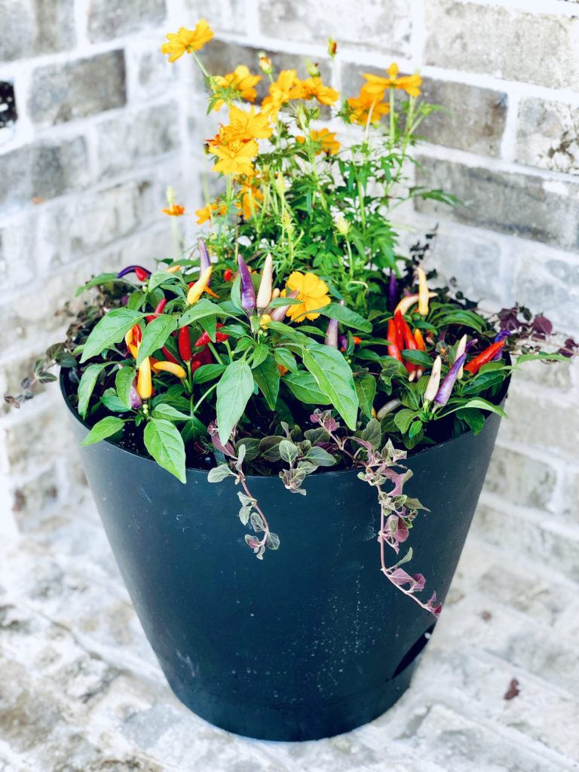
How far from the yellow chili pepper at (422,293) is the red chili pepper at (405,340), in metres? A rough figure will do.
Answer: Around 0.05 m.
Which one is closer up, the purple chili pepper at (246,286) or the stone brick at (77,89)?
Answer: The purple chili pepper.
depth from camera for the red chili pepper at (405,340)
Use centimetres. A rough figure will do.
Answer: Around 120 cm.
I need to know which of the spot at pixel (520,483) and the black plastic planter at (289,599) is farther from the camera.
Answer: The spot at pixel (520,483).
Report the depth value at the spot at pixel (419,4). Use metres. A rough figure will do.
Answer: Around 1.37 m.
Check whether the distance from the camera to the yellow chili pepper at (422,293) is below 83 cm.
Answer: No.
